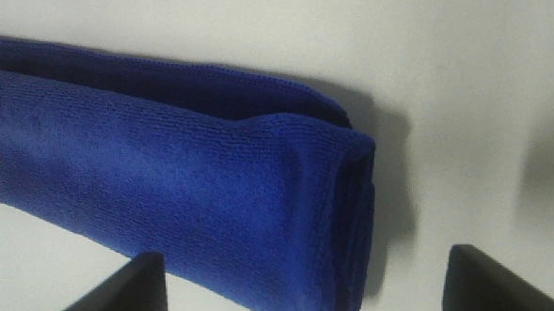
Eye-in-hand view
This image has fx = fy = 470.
Quick sanity check: is the towel at (230, 172) closer than 2 cm to the end effector tips? Answer: No
